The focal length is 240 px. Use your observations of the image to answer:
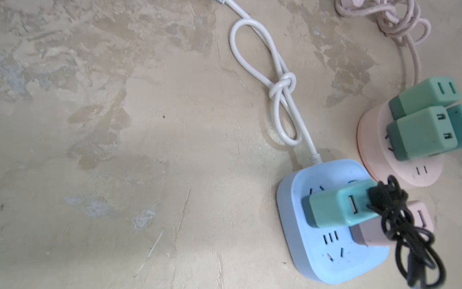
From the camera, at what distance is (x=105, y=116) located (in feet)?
0.695

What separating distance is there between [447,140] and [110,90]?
31.4 centimetres

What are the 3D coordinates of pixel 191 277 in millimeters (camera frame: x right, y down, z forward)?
(-33, 104, 195)

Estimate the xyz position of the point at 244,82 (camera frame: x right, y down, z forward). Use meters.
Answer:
(0.014, -0.061, 0.270)

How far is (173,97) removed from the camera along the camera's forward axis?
238mm

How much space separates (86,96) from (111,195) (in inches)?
3.32

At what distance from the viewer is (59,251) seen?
6.73 inches

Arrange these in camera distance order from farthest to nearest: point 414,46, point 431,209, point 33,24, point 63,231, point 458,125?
point 414,46, point 431,209, point 458,125, point 33,24, point 63,231

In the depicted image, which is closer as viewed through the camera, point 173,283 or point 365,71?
point 173,283

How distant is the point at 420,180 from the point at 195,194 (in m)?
0.249

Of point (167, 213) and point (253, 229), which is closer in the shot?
point (167, 213)

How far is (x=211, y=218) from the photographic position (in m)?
0.215

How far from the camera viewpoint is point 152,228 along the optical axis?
196 millimetres

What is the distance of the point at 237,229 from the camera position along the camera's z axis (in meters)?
0.220

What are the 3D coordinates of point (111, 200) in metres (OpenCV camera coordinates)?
(-0.098, 0.043, 0.193)

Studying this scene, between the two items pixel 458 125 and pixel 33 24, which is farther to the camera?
pixel 458 125

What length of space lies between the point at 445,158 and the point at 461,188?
42 millimetres

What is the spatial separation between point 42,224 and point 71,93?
4.02 inches

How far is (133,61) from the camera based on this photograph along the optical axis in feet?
0.774

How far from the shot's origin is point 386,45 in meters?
0.374

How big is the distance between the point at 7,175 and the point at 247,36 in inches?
10.14

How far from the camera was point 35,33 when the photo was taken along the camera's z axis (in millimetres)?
215

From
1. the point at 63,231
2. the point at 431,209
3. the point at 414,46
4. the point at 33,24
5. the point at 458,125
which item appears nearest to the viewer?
the point at 63,231
